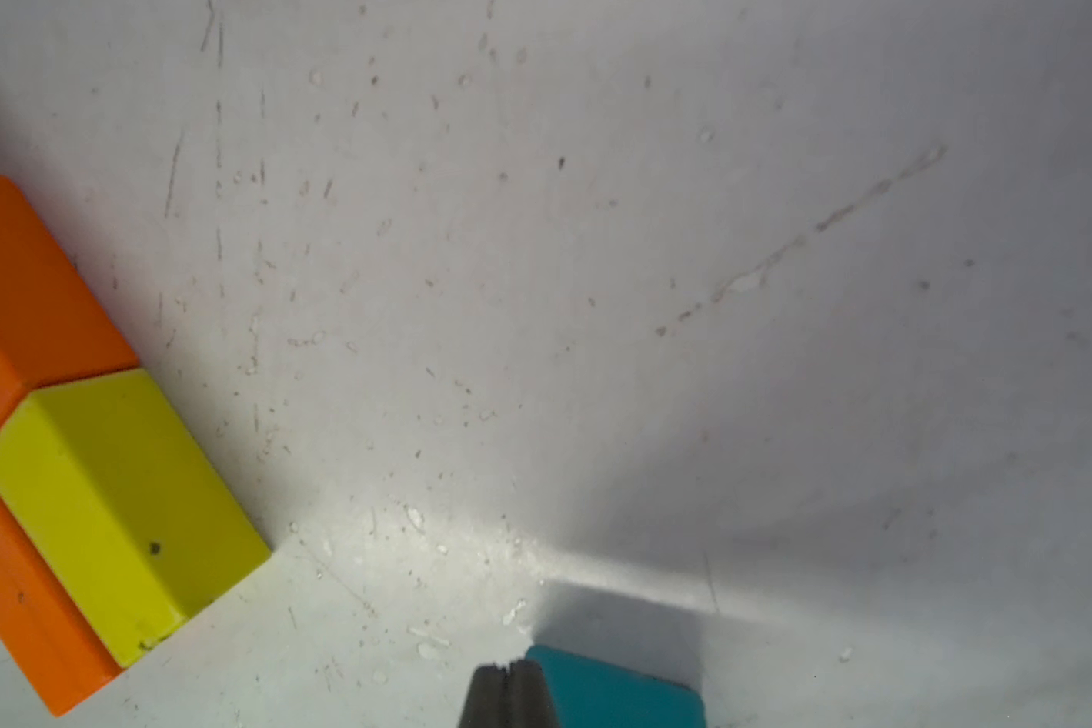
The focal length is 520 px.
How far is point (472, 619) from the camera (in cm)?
13.3
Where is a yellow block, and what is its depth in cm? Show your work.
Position in the image: (103, 476)
Endpoints: (42, 388), (197, 612)
Size in the image = sqrt((197 - 42)**2 + (612 - 388)**2) = 272 px
Actual size ~ 5.9 cm
Distance from the camera = focal length * actual size / size in the image = 520 * 5.9 / 272 = 11.3 cm
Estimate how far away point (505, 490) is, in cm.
12.3
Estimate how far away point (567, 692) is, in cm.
11.5
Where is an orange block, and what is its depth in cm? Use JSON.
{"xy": [57, 649], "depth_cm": 13.1}
